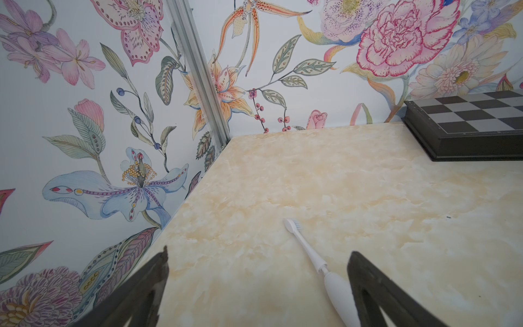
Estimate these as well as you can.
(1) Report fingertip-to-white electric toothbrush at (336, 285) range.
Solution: approx. 11.4 cm
